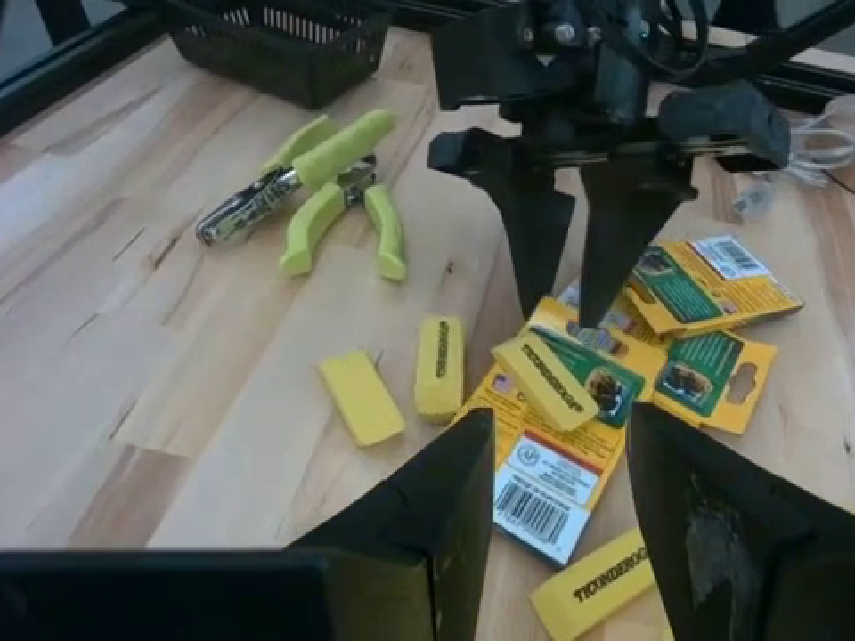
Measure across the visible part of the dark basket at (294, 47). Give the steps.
Actual size ≈ 15.2 cm
Edge pixels: (182, 54), (380, 54)
Size in the image = 380 − 182 = 198 px
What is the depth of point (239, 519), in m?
0.23
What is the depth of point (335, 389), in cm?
26.2
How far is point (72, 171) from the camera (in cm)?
35.1
